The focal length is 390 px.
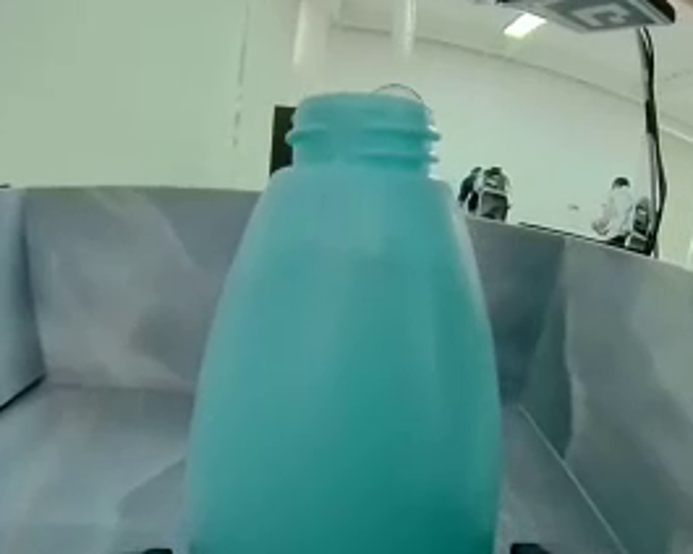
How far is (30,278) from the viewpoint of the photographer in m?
0.226

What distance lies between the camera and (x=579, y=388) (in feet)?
0.665

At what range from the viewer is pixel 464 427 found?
7.2 centimetres

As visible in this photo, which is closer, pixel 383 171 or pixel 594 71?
pixel 383 171

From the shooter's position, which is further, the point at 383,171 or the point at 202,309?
the point at 202,309

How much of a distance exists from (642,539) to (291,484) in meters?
0.173

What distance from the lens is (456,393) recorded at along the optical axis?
73 mm

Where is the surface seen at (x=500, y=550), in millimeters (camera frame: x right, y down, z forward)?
(69, 117, 139)

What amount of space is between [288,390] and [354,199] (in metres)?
0.040

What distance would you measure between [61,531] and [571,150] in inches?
174.10

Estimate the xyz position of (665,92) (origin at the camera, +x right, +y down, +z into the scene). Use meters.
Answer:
(3.081, -1.960, 3.221)

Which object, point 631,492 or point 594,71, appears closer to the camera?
point 631,492

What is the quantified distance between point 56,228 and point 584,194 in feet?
14.013

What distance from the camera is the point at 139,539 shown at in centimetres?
13.0

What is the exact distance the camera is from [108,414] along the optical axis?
0.216 meters

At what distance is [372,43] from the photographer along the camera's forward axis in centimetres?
387.4

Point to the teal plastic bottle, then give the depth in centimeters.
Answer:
(343,479), 6.5 centimeters

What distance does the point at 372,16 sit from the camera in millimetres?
3758
